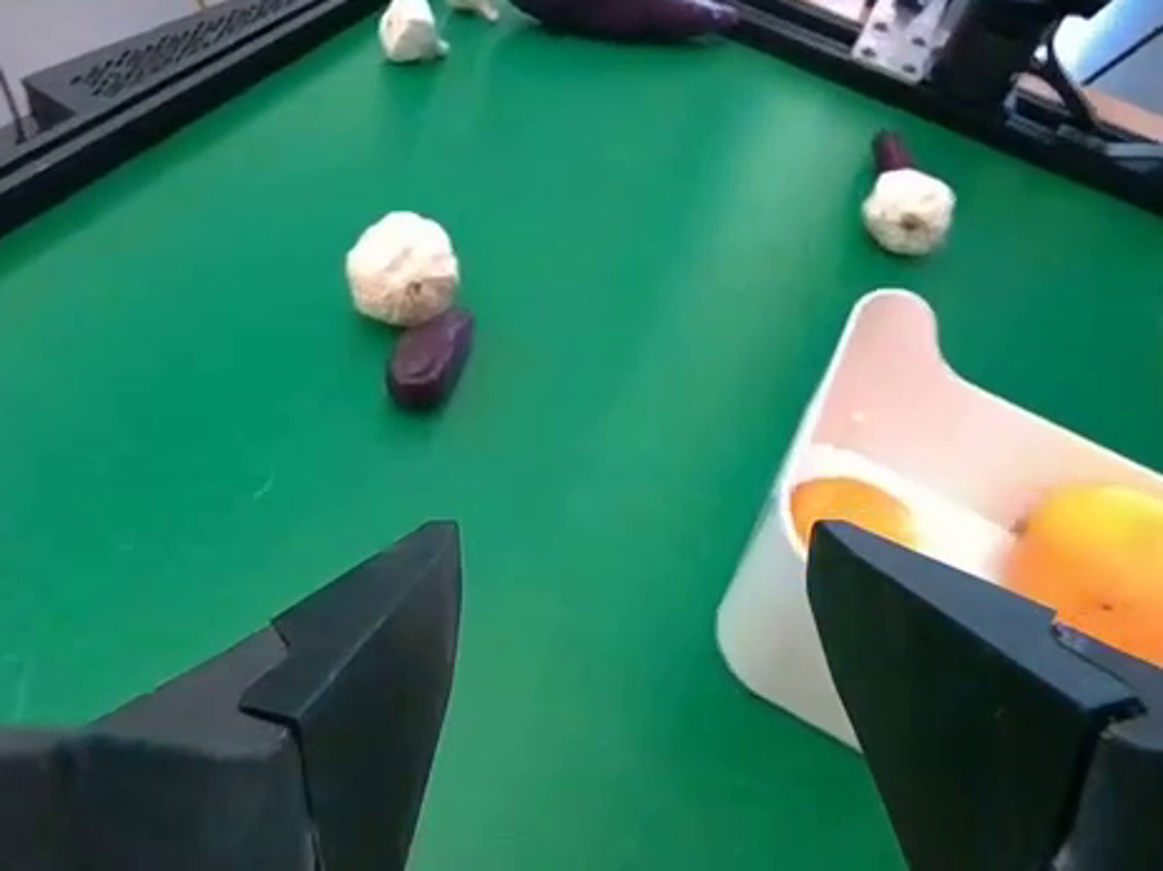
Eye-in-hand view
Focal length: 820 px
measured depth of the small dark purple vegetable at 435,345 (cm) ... 31.7
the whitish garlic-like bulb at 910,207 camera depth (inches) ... 16.9
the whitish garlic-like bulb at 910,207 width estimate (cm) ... 4.5
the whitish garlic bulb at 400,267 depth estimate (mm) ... 321
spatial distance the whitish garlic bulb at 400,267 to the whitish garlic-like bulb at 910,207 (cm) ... 27.6
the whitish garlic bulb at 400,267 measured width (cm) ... 4.3
